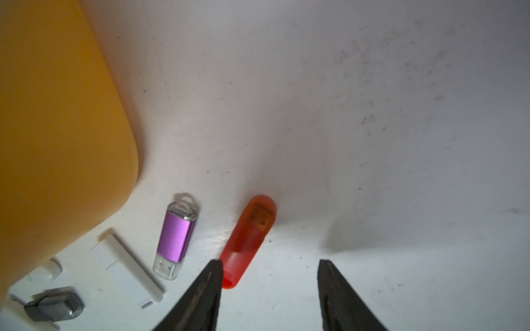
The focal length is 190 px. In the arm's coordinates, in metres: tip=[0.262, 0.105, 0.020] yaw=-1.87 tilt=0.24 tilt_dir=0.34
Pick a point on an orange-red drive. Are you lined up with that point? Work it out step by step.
Orange-red drive: pixel (258, 216)
Going straight down, the gripper lands at: (269, 248)
Error right in the picture: about -0.005 m
Error up in the picture: about 0.024 m
Picture right, in the arm's axes = (cos(yaw), sin(yaw)) = (cos(-1.87), sin(-1.87)) = (-0.295, -0.956)
Picture up, in the arm's axes = (-sin(yaw), cos(yaw)) = (0.956, -0.295)
Move = error right * picture right + error up * picture up = -0.005 * (-0.295, -0.956) + 0.024 * (0.956, -0.295) = (0.024, -0.002) m
Target = tip + move = (0.262, 0.105) + (0.024, -0.002) = (0.286, 0.103) m
Distance to move = sqrt(0.024^2 + (-0.002)^2) = 0.024 m
Lined up (within 0.02 m)? 0.024 >= 0.02, so no
